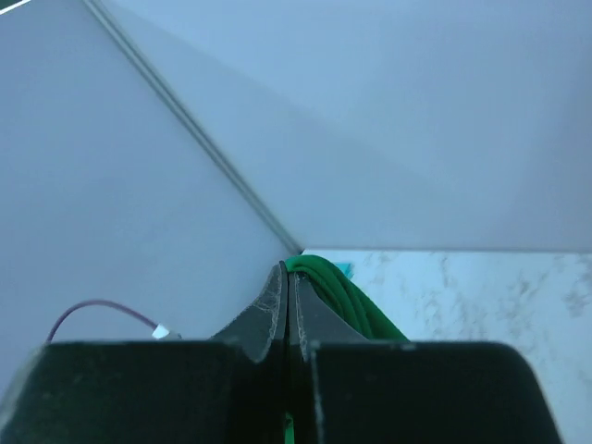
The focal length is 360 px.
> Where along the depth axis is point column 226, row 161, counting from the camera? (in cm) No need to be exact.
103 centimetres
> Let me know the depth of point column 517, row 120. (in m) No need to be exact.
0.54 metres
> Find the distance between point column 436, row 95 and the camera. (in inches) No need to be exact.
23 inches
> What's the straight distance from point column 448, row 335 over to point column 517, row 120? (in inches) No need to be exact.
16 inches
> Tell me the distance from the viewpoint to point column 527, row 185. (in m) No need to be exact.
0.61 metres
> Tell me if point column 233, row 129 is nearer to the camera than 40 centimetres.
no
